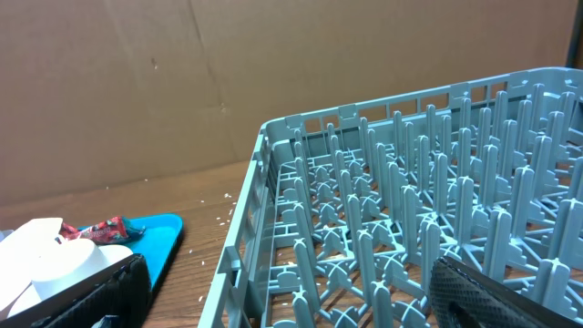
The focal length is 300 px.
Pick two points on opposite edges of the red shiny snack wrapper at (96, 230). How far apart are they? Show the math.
Physical size ≈ 12.8 cm
Edges: (61, 230), (144, 230)
Apparent size = 144 − 61 = 83 px
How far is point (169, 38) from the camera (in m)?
0.534
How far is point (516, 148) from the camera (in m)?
0.426
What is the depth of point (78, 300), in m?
0.065
